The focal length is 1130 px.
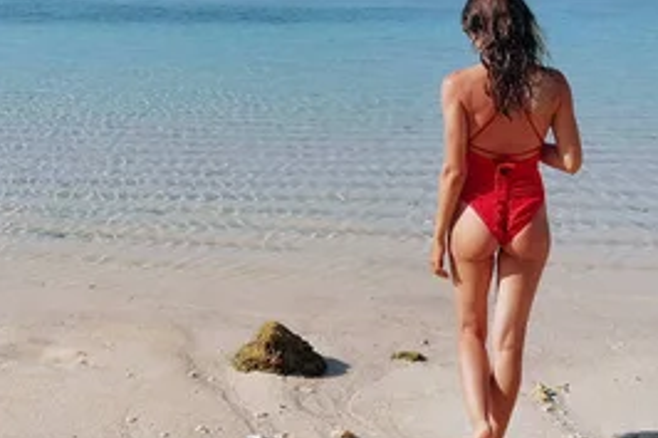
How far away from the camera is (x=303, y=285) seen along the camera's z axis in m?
7.50

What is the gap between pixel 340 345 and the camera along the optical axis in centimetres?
641

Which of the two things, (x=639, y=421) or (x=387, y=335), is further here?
(x=387, y=335)

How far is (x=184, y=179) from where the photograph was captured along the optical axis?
10415mm

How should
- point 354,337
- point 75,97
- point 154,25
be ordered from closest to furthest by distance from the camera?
point 354,337 → point 75,97 → point 154,25

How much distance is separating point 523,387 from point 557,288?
6.15 ft

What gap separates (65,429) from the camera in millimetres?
5090

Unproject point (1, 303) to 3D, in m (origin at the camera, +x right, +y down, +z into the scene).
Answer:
(-2.06, 0.53, 7.03)

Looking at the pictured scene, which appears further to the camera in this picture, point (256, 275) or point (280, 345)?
point (256, 275)

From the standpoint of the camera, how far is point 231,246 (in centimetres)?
838

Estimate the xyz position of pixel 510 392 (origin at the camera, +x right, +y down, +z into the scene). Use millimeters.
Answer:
(730, 696, 4681)

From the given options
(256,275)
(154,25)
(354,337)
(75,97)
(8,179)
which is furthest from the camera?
(154,25)

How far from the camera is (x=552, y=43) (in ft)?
75.8

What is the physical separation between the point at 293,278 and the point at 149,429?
2647 millimetres

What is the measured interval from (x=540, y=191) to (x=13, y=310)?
365 centimetres

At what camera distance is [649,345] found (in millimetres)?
6459

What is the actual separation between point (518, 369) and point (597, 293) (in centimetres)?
291

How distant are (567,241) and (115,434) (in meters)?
4.59

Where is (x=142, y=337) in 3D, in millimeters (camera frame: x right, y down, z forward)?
(-1062, 672, 6412)

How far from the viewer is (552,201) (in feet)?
31.8

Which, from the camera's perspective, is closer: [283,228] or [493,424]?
[493,424]

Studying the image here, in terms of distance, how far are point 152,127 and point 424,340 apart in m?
7.23

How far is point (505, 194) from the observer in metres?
4.55
